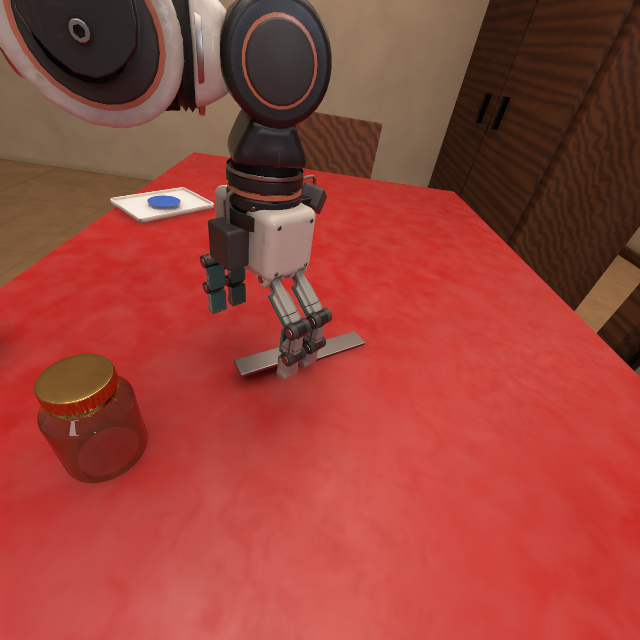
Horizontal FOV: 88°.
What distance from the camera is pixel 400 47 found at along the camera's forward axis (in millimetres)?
2409

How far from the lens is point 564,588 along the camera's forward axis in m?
0.27

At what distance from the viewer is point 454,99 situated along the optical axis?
8.534 feet

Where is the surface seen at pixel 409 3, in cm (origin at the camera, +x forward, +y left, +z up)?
(226.5, -61.4, 217.1)

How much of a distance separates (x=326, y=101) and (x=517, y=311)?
8.714 ft

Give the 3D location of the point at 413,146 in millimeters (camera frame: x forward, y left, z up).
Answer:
(2809, -795, 1475)

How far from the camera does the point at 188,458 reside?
0.31 meters

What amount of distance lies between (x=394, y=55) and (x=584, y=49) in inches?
61.32

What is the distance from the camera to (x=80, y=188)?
2.63 metres

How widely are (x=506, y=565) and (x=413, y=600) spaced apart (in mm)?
91

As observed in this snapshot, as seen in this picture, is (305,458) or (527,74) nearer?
(305,458)

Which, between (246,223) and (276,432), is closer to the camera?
(246,223)

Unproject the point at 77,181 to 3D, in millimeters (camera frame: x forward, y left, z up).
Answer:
(2732, 2005, 1145)

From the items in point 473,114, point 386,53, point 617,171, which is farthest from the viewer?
point 386,53

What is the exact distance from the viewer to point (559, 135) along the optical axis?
1.35m

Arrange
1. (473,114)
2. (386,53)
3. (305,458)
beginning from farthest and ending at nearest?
(386,53)
(473,114)
(305,458)

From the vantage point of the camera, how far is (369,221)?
0.87 m

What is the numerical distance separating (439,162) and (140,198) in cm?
244.1

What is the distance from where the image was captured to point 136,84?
0.19m

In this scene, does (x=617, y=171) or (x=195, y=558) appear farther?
(x=617, y=171)

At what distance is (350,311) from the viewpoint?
1.761 feet

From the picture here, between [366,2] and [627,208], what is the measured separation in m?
2.13

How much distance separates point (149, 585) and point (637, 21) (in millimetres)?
1881
